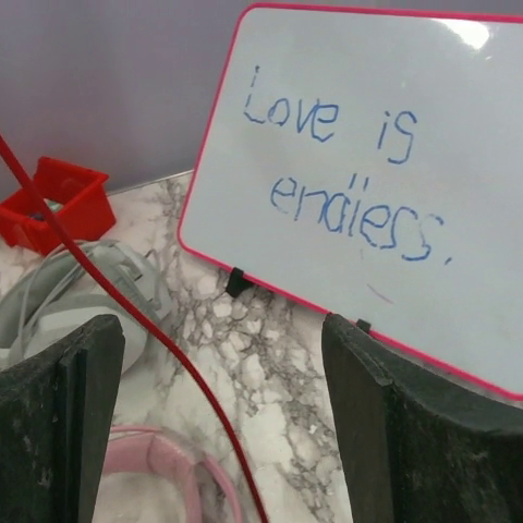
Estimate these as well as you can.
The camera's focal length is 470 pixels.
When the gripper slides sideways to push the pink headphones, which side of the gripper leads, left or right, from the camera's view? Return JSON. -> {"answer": "left"}
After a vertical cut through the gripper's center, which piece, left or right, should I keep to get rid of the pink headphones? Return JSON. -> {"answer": "right"}
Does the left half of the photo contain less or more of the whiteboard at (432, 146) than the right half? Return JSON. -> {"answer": "less"}
